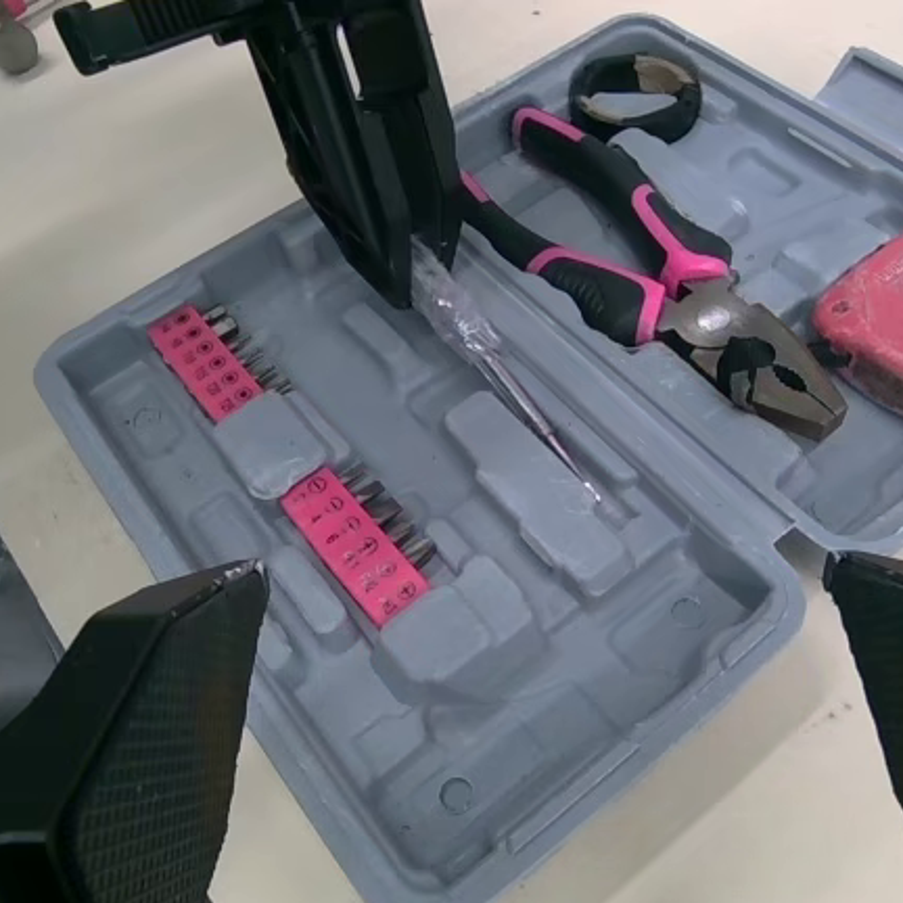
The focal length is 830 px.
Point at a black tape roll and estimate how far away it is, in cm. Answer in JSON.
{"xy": [615, 74], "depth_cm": 29.5}
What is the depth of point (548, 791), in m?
0.180
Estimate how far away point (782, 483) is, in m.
0.213
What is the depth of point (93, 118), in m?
0.333
